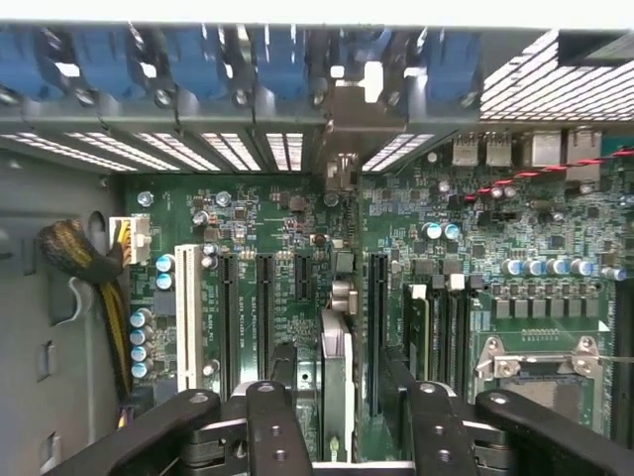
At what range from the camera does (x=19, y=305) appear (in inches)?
5.50

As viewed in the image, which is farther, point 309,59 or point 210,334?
point 210,334

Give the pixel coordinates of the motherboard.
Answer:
[297, 238]

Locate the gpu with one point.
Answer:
[337,382]

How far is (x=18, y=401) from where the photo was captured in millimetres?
139

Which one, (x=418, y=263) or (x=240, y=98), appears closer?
(x=240, y=98)

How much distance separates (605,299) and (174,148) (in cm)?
24.3

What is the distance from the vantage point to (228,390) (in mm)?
212

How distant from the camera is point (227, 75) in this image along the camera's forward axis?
3.83 inches

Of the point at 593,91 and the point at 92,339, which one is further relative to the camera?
the point at 92,339

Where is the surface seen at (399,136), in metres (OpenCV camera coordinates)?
(0.027, -0.034, 0.124)

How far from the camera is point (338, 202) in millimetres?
214

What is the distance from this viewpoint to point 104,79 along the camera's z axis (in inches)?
3.61

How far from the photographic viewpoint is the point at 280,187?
0.697ft

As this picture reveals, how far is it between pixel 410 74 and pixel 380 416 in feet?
0.60

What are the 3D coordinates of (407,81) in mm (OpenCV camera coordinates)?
(25, -43, 104)

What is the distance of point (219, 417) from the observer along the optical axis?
0.307ft

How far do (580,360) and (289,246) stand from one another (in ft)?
0.58

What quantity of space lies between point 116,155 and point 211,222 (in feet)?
0.21
